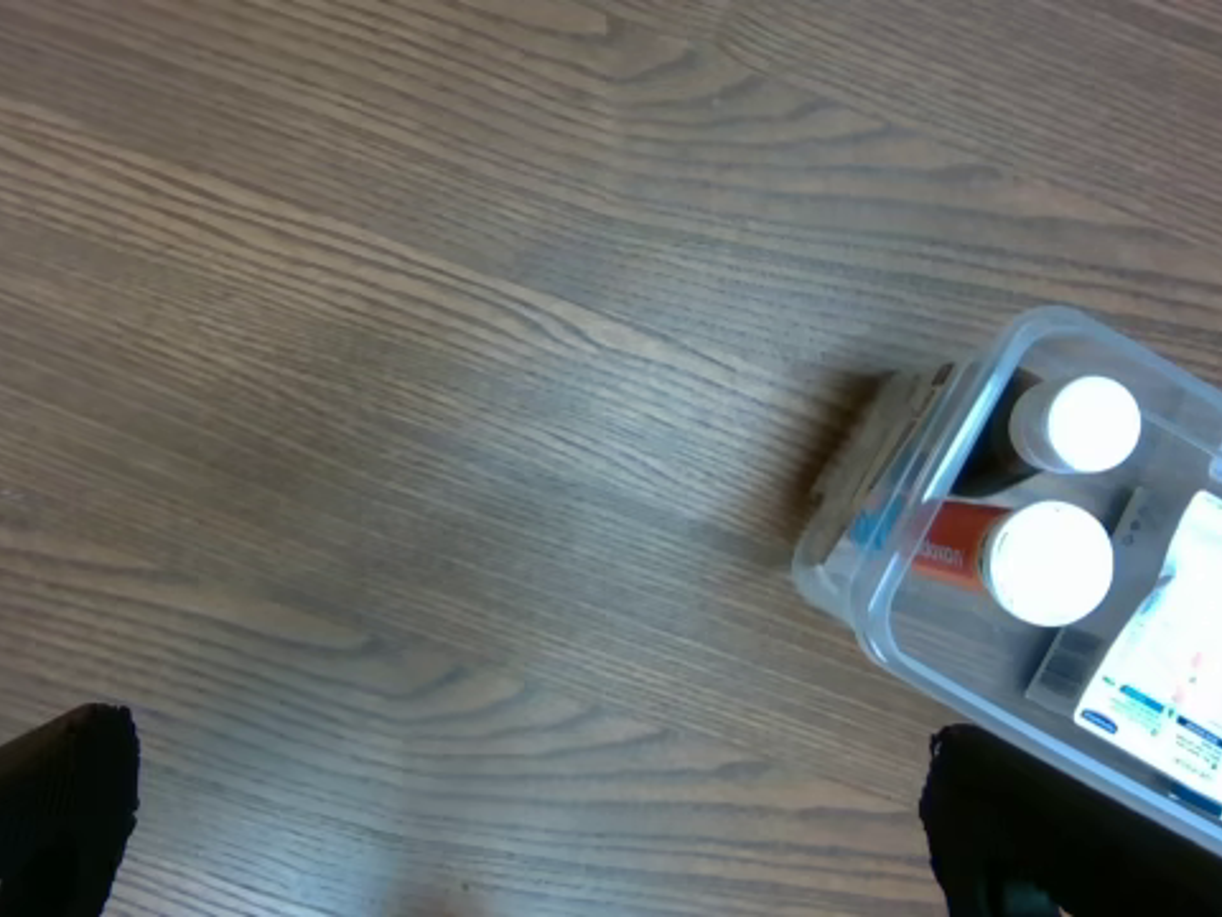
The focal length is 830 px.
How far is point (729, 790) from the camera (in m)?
0.362
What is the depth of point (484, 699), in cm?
35.5
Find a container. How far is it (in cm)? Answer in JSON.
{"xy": [1001, 666], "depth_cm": 36.9}
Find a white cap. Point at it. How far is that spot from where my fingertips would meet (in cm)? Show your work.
Where the fingertips would meet: at (520, 753), depth ≈ 9.5 cm
White cap: at (1047, 548), depth ≈ 22.2 cm
Forward = object depth - fingertip depth = 22.2 - 9.5 = 12.7 cm
Right of the fingertips ≈ 14.1 cm
Down from the fingertips ≈ -1.0 cm
Straight-line distance = √(forward² + right² + down²) = √(12.7² + 14.1² + (-1.0)²) = 19.0 cm
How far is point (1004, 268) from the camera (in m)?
0.365
